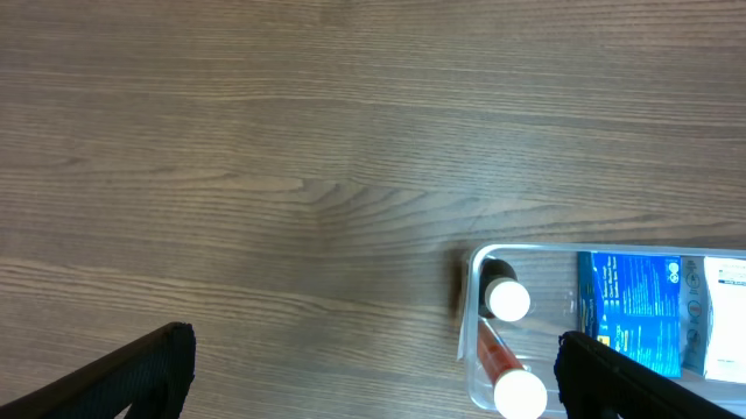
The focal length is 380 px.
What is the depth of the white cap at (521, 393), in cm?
24.4
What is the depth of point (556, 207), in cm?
39.1
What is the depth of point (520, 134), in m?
0.397
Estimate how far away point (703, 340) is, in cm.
33.7
